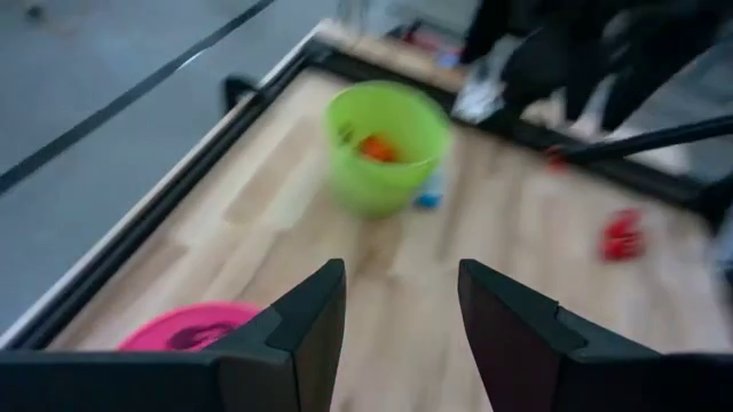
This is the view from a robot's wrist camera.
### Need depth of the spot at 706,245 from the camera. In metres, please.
approx. 0.578 m

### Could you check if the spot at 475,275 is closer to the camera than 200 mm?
yes

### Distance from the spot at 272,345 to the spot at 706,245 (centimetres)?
approx. 75.4 cm

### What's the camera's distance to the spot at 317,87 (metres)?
approx. 0.637 m

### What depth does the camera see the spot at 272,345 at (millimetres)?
approx. 59 mm

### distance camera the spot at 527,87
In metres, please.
approx. 0.556 m

